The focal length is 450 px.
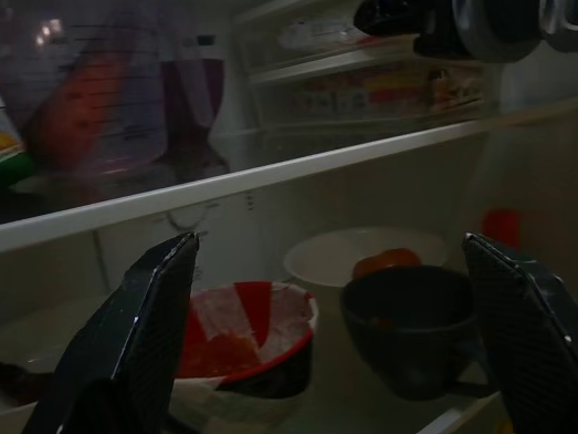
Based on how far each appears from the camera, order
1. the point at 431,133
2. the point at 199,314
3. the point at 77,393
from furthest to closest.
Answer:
the point at 199,314
the point at 431,133
the point at 77,393

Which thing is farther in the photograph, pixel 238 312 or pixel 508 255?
pixel 238 312

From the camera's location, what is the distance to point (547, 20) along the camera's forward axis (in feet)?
0.586

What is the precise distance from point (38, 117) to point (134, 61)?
0.056 meters

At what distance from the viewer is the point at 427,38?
24.6 cm

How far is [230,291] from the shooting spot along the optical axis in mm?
366

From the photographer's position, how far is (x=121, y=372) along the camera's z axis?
6.6 cm

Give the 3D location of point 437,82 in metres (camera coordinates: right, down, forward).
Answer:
(0.113, -0.103, 0.336)

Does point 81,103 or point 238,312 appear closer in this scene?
point 81,103

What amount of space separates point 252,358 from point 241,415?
86mm

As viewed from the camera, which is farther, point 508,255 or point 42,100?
point 42,100

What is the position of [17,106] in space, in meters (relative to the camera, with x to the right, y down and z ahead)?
(-0.125, -0.051, 0.208)

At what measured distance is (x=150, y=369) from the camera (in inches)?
2.98

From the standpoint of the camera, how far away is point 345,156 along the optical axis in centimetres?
18.9

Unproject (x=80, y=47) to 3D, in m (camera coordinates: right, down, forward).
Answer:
(-0.101, -0.082, 0.217)

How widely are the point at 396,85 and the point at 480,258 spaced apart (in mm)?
290

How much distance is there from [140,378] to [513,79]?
1.299 feet

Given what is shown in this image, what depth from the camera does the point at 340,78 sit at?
1.325 feet

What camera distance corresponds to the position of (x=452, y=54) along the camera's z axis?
238mm

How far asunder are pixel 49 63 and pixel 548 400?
0.231 metres

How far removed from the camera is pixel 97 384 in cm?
6.5

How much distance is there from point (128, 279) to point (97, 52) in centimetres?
17.8

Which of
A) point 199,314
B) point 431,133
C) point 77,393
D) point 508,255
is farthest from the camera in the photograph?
point 199,314
